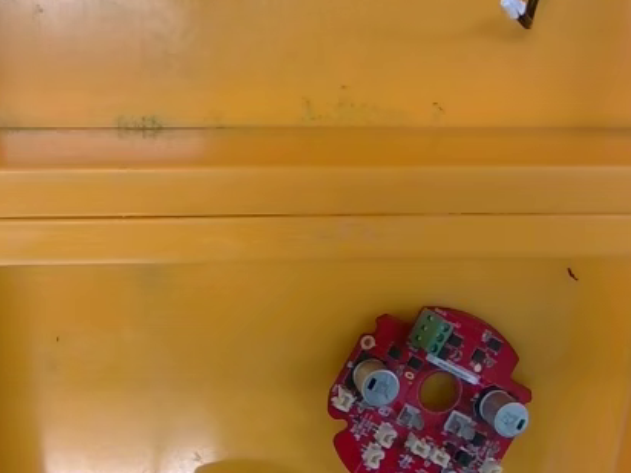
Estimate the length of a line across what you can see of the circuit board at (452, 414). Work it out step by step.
Actual size ~ 8.0 cm
Endpoints: (342, 372), (513, 438)
Apparent size = sqrt((513 - 342)**2 + (438 - 372)**2) = 183 px
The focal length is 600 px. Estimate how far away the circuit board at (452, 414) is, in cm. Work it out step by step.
Distance = focal length * actual size / apparent size = 600 * 8.0 / 183 = 26.2 cm
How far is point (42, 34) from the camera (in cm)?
22.7
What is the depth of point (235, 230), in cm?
18.6
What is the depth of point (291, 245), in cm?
18.8
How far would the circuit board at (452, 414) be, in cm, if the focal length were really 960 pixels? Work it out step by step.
Distance = focal length * actual size / apparent size = 960 * 8.0 / 183 = 42.0 cm
